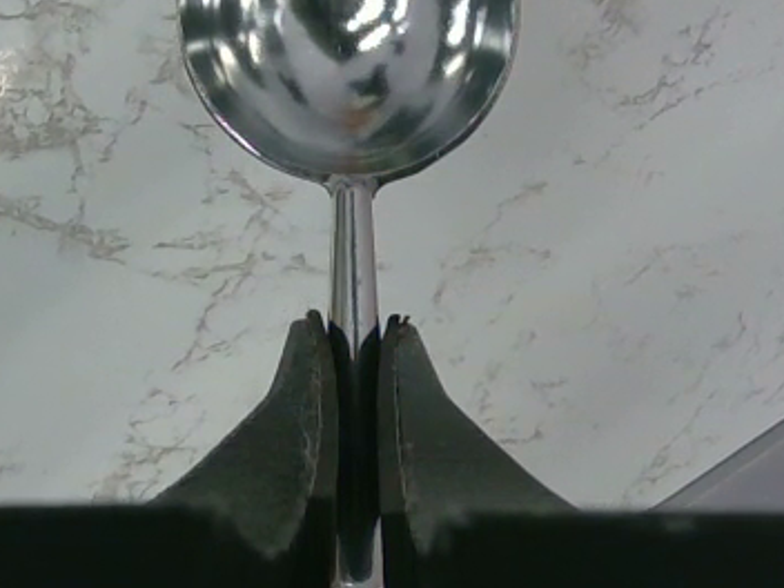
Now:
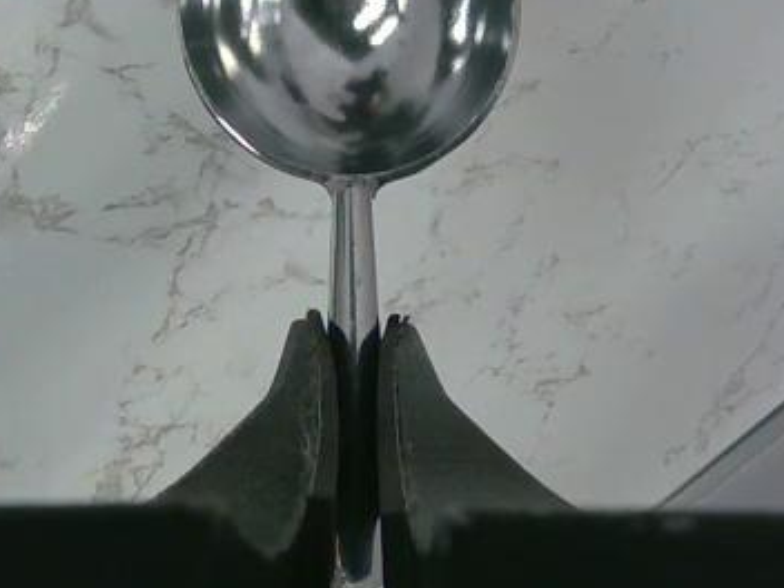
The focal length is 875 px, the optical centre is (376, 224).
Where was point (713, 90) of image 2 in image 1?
[683, 209]
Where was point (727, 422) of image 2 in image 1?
[648, 491]
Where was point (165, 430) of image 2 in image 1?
[167, 451]
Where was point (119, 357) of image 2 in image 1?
[139, 380]
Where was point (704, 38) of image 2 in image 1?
[683, 166]
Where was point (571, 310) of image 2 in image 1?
[537, 381]
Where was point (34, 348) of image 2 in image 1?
[64, 364]
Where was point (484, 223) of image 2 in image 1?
[479, 298]
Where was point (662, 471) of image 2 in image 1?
hidden
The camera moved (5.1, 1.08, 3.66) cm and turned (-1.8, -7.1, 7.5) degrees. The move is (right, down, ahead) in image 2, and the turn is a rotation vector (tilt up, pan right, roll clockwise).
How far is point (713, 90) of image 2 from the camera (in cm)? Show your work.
In image 1: (683, 209)
Lens distortion: small
Without the rotation = (683, 209) rotated by (1.8, 7.1, -7.5) degrees = (805, 130)
Parallax in x = 805 - 713 = 92 px
Pixels from centre = 805 - 376 = 429 px
Depth = (focal length * move right - pixels from centre * move ahead) / parallax = (875 * 5.1 - 429 * 3.66) / 92 = (4462.5 - 1570.14) / 92 = 2892.36 / 92 = 31.4 cm
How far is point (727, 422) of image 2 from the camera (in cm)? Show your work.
In image 1: (648, 491)
Lens distortion: small
Without the rotation = (648, 491) rotated by (1.8, 7.1, -7.5) degrees = (802, 427)
Parallax in x = 802 - 727 = 75 px
Pixels from centre = 802 - 376 = 426 px
Depth = (focal length * move right - pixels from centre * move ahead) / parallax = (875 * 5.1 - 426 * 3.66) / 75 = (4462.5 - 1559.16) / 75 = 2903.34 / 75 = 38.7 cm
